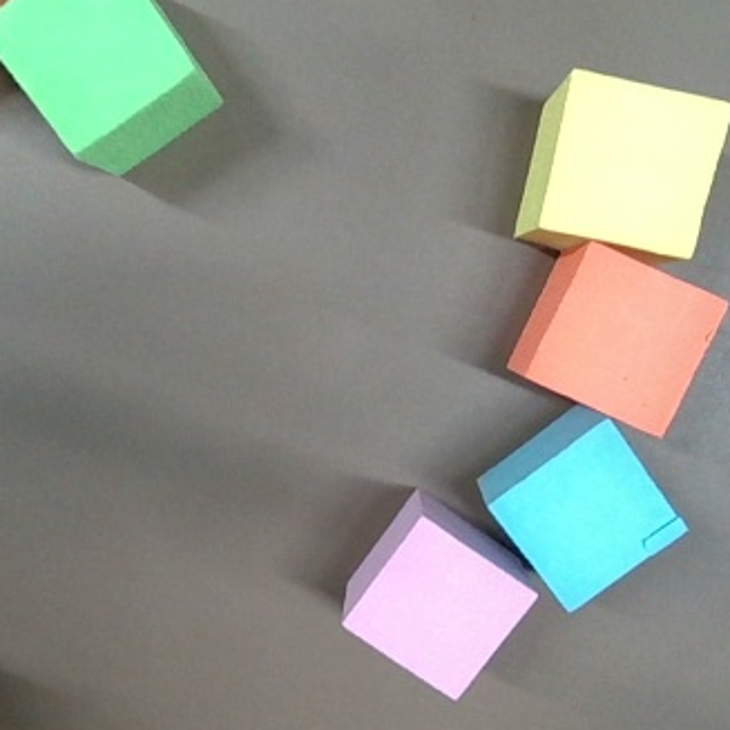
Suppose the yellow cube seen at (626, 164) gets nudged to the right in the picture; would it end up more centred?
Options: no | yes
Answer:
no
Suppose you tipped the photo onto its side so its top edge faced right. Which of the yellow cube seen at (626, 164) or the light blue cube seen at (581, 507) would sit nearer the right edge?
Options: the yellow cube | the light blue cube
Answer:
the yellow cube
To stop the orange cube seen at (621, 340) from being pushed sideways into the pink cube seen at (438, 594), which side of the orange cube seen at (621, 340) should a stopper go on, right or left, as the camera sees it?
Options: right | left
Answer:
left
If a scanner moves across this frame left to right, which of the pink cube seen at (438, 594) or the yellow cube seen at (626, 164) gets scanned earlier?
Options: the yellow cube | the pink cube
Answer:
the pink cube
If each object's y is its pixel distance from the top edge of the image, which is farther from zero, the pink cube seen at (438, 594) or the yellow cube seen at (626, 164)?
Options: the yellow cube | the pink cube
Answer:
the pink cube
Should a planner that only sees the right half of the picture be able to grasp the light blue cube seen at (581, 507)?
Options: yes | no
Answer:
yes
